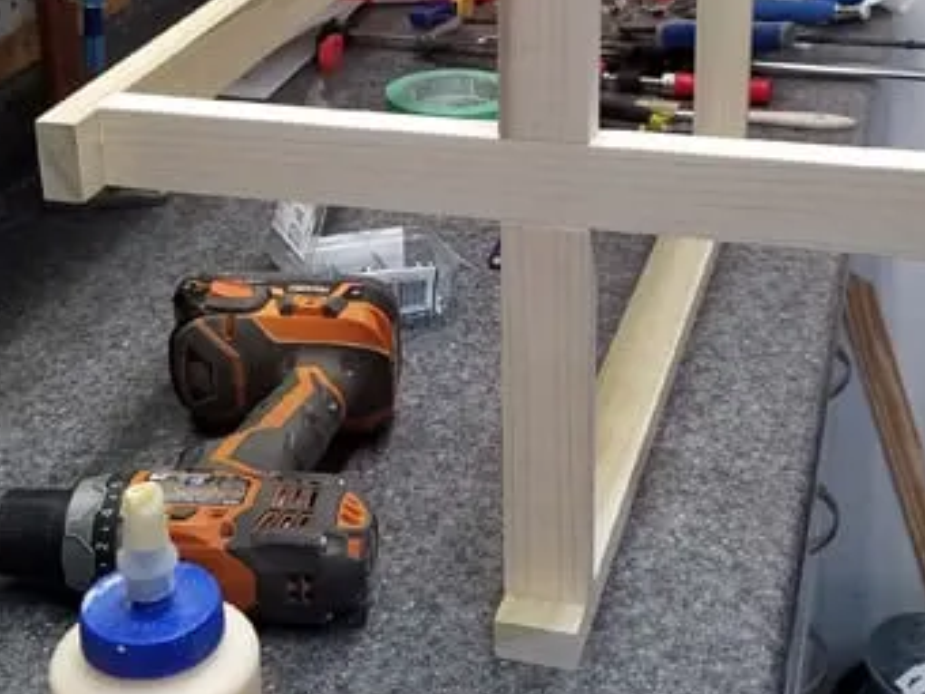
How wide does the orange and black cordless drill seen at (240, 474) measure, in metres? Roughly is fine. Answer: about 0.2m
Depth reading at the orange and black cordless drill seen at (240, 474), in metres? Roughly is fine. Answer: about 1.4m
